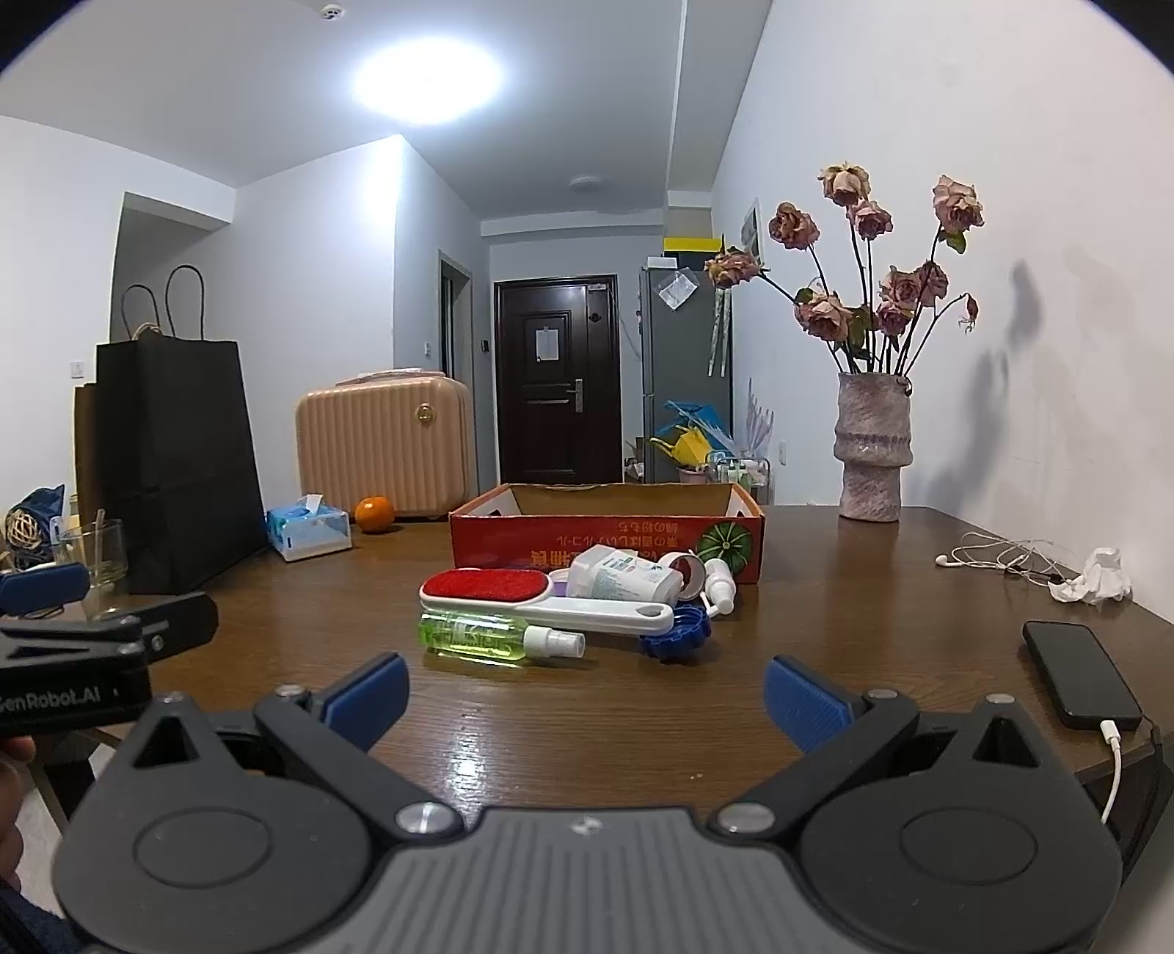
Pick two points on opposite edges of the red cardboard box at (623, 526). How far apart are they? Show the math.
Actual span: about 31.5 cm
Opposite edges: (450, 517), (762, 535)
Span in the image = sqrt((762 - 450)^2 + (535 - 517)^2) = 313 px
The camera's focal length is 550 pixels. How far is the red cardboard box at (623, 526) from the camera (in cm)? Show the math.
Distance = focal length * actual span / span in the image = 550 * 31.5 / 313 = 55.4 cm
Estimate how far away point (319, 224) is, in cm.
267.3
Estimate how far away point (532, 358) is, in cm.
487.3
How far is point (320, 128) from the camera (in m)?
2.233
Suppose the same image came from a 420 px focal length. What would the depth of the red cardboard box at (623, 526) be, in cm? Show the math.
Distance = focal length * actual span / span in the image = 420 * 31.5 / 313 = 42.3 cm
